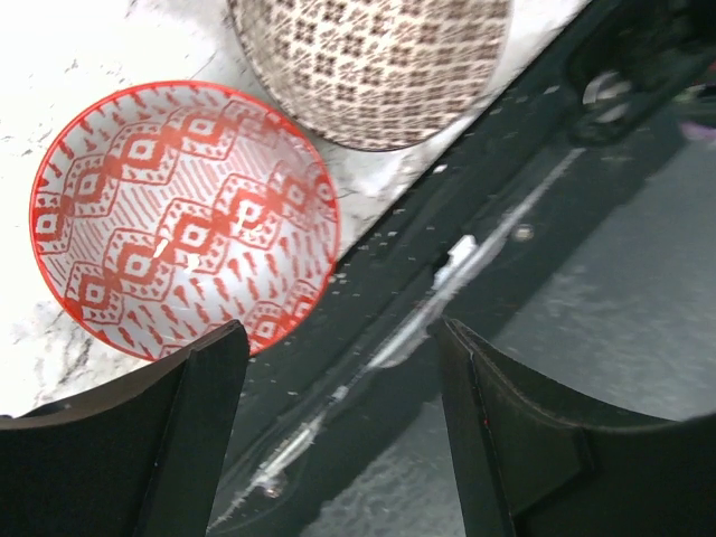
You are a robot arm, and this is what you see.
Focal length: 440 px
Carrying the brownish bowl located at (369, 67) to the red patterned bowl located at (185, 218) means a horizontal move to the left in the frame.
Vertical direction of the brownish bowl located at (369, 67) from the red patterned bowl located at (185, 218) in the frame: up
